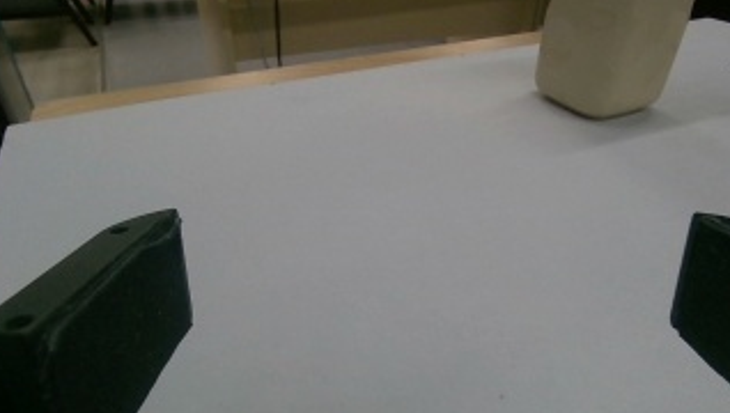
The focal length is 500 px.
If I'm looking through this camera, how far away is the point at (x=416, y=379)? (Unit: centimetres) 19.0 cm or so.
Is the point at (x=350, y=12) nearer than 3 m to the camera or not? Yes.
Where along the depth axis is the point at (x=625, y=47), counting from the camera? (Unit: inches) About 13.6 in.
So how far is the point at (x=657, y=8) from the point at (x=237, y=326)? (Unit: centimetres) Somewhere around 34.0 cm.
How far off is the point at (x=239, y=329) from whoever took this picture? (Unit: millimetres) I'd say 212 mm.
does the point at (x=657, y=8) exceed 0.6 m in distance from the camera No.
